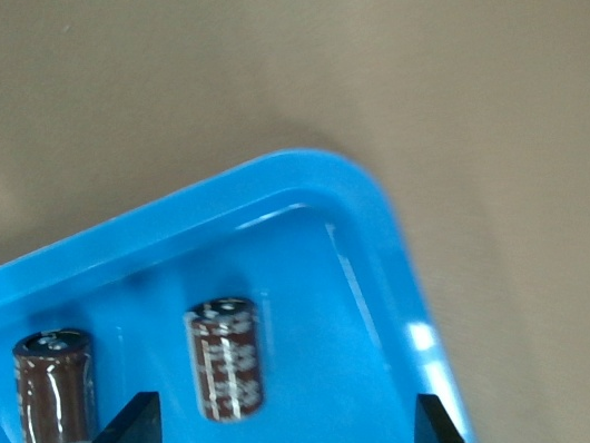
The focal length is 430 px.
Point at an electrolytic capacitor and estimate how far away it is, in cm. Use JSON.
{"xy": [224, 360], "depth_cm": 17.3}
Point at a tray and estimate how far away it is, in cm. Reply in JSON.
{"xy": [323, 178], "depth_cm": 15.3}
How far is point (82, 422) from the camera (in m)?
0.191
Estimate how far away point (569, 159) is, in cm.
18.3
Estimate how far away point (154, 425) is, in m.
0.145
